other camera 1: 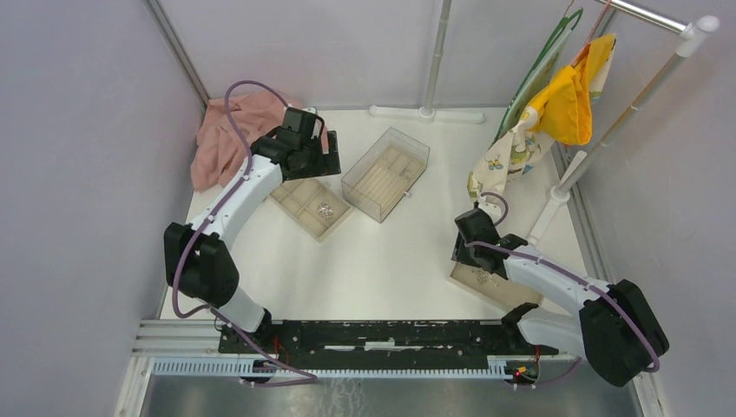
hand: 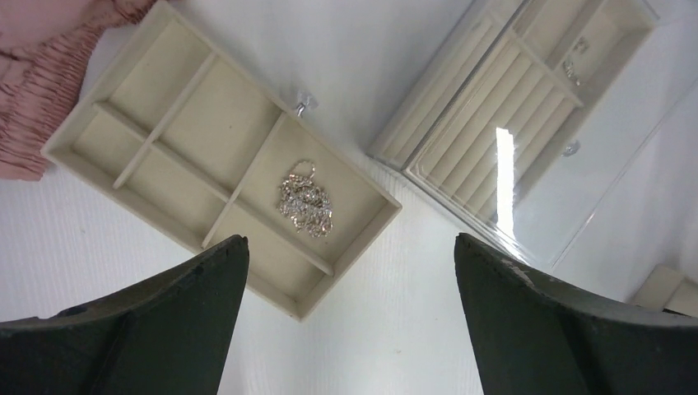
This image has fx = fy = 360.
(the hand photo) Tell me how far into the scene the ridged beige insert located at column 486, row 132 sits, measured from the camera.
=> 32.1 centimetres
